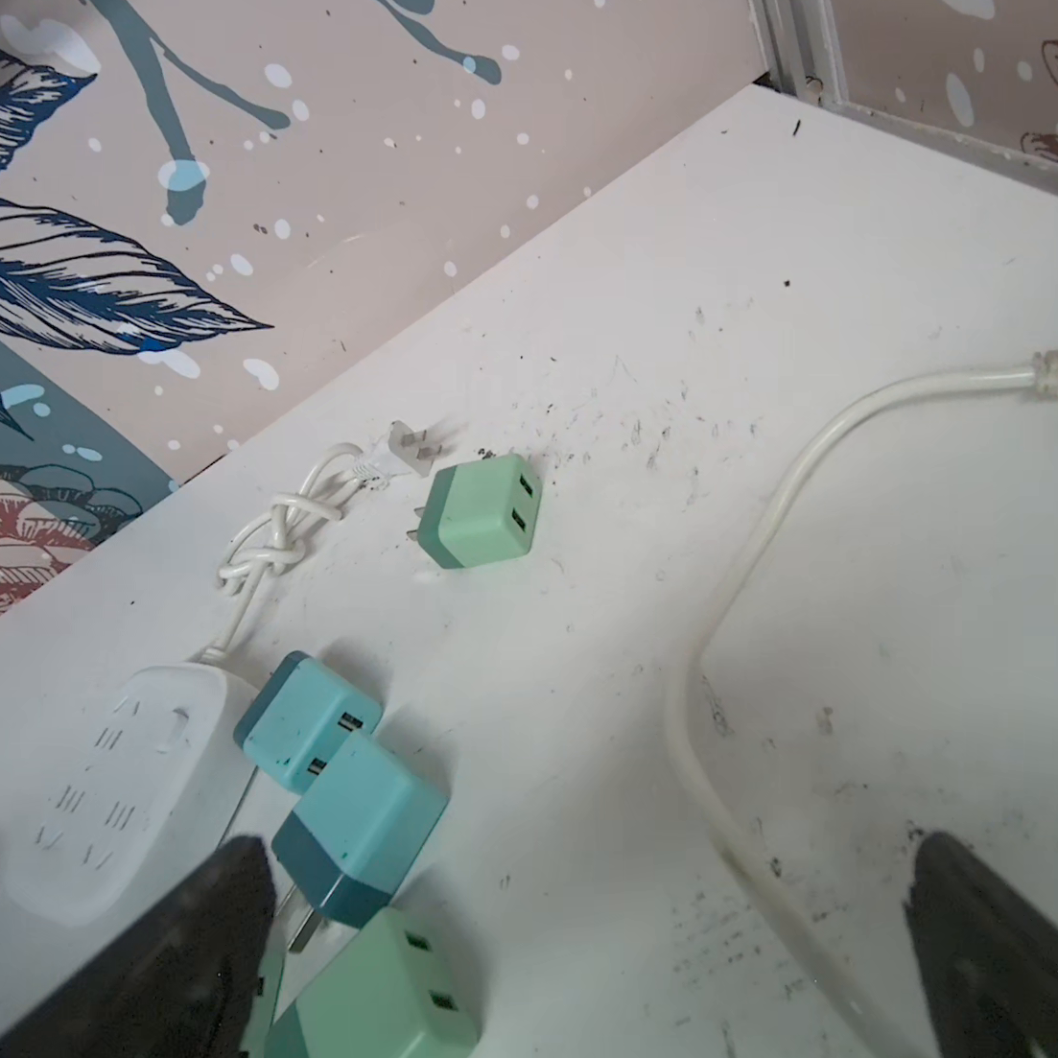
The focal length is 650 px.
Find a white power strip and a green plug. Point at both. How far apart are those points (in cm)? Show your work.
White power strip: at (155, 779), depth: about 26.0 cm
Green plug: at (488, 495), depth: about 27.9 cm
Gap across the image: about 16.9 cm
Depth gap = 27.9 - 26.0 = 1.9 cm
Distance = sqrt(gap across the image^2 + depth gap^2) = sqrt(16.9^2 + 1.9^2) = 17.0 cm
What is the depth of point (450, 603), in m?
0.288
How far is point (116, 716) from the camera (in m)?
0.300
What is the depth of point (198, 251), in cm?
45.0
